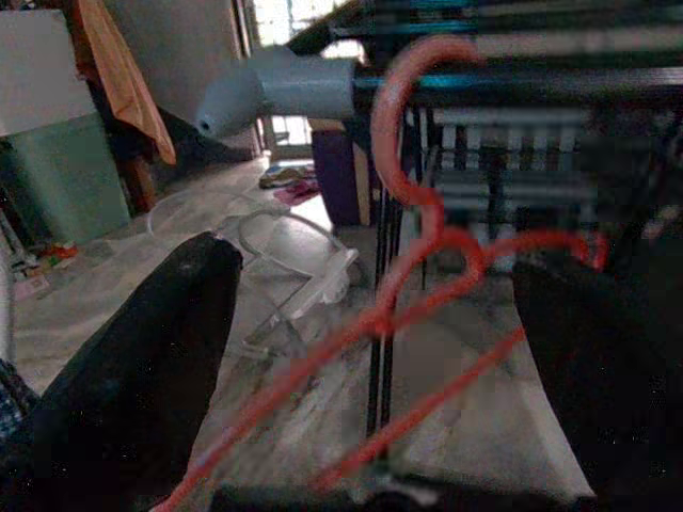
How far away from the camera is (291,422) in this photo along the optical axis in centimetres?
97.2

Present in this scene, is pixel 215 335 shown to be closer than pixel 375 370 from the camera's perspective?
Yes

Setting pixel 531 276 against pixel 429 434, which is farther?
pixel 429 434

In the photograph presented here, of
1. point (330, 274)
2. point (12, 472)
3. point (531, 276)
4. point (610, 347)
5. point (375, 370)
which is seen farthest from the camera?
point (330, 274)

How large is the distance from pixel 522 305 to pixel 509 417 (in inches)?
38.55

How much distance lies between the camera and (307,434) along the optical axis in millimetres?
947

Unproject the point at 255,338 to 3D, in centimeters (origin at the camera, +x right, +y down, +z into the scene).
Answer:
(-24.8, 24.3, 121.3)

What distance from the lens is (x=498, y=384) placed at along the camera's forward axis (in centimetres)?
103.2

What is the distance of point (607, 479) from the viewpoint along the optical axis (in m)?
0.071

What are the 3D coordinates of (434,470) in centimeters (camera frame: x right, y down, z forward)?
(18.2, 43.8, 86.1)

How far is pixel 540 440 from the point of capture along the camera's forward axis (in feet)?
2.965

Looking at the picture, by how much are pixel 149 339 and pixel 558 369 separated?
0.246 feet

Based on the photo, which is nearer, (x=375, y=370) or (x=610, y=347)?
(x=610, y=347)

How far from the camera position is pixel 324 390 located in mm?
1045

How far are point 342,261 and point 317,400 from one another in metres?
0.371

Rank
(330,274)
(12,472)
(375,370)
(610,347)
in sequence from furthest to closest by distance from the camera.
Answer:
(330,274), (375,370), (610,347), (12,472)

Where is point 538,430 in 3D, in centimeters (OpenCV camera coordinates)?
(41.7, 38.2, 92.3)

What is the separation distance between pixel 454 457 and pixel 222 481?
47.3cm

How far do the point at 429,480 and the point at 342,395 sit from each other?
29.2 centimetres

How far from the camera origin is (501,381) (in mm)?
1041

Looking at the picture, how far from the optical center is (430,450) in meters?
0.899

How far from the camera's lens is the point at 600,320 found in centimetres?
7.4

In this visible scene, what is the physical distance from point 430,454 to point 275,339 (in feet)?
1.690
